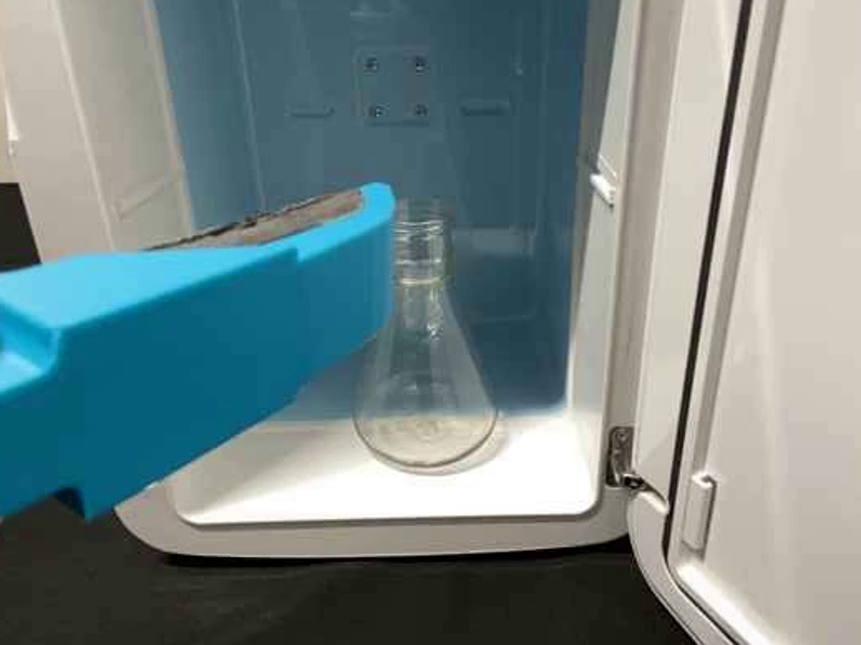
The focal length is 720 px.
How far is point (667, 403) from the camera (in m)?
0.309
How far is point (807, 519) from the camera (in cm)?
25.9
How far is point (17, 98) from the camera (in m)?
0.281
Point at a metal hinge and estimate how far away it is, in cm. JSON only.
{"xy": [619, 441], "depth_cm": 34.8}
